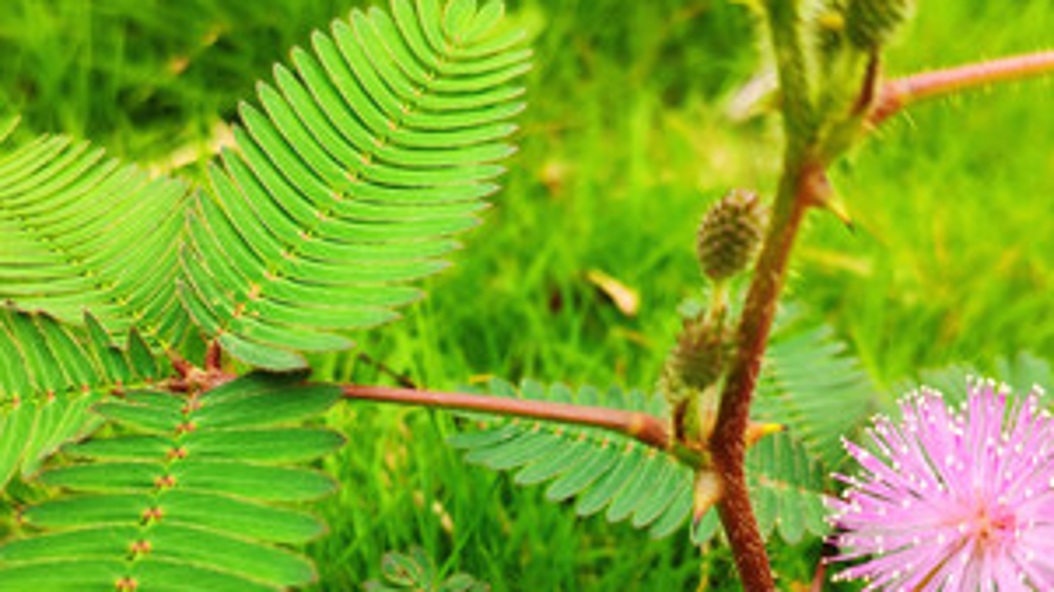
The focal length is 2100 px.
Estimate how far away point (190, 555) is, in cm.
15.7
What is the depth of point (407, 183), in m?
0.184
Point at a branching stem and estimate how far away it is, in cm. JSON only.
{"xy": [737, 439], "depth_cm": 15.8}
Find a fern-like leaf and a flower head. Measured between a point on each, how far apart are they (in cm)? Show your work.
Fern-like leaf: at (351, 176), depth ≈ 18.4 cm
Flower head: at (982, 523), depth ≈ 17.3 cm
Offset across the image ≈ 6.0 cm
Depth offset = 18.4 − 17.3 = 1.1 cm
Straight-line distance = √(offset across the image² + depth offset²) = √(6.0² + 1.1²) = 6.1 cm
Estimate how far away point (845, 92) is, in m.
0.144
